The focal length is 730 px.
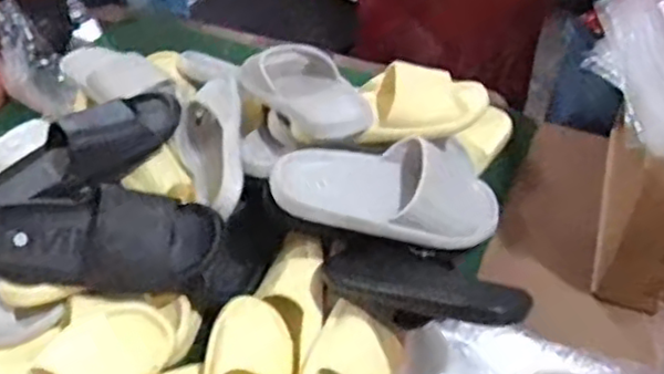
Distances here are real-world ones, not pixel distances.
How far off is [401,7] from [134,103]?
869mm

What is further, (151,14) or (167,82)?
(151,14)

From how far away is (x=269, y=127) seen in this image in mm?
959

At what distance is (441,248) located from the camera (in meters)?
0.82

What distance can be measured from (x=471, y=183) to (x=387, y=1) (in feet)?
2.90

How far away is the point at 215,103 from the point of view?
93.7 centimetres

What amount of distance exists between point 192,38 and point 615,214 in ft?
3.01

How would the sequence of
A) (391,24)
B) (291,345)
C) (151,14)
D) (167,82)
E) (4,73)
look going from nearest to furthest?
(291,345) → (167,82) → (4,73) → (151,14) → (391,24)

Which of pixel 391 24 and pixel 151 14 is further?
pixel 391 24

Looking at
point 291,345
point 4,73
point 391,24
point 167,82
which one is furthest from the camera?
point 391,24

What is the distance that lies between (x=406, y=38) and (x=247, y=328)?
1.02m

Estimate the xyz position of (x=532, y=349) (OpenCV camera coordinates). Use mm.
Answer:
(246, 199, 882)

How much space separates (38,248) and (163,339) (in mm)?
175

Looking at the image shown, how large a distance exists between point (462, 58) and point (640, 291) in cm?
78.9

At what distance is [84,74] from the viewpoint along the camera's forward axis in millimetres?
1051

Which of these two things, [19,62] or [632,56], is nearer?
[632,56]

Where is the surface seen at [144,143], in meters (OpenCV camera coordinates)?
(-0.222, -0.052, 0.878)

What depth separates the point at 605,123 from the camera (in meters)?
1.18

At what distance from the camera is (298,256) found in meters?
0.88

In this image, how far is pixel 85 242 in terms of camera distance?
844 millimetres

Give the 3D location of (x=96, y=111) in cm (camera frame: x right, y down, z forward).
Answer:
(-28.6, -9.2, 90.4)

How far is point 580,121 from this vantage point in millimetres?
1240

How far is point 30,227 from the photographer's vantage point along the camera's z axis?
0.83 metres
